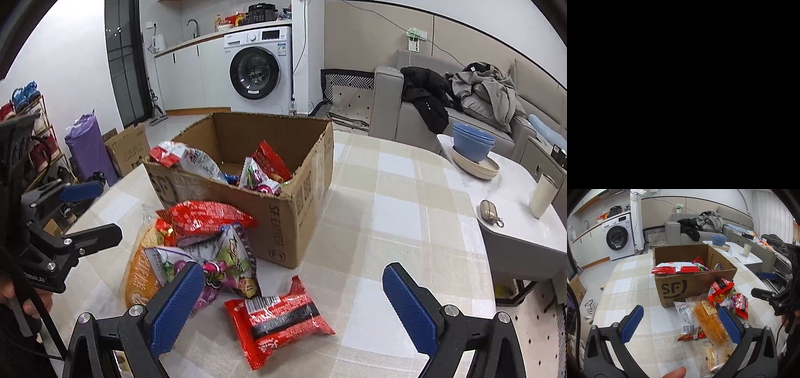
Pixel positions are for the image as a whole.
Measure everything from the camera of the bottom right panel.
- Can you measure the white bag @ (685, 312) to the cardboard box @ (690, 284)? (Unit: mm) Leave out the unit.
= 73
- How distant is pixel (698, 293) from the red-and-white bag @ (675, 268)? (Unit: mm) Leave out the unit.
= 108
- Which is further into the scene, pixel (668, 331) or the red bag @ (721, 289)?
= pixel (668, 331)
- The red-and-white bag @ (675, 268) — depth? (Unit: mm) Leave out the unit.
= 207
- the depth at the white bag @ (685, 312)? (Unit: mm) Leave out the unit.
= 220
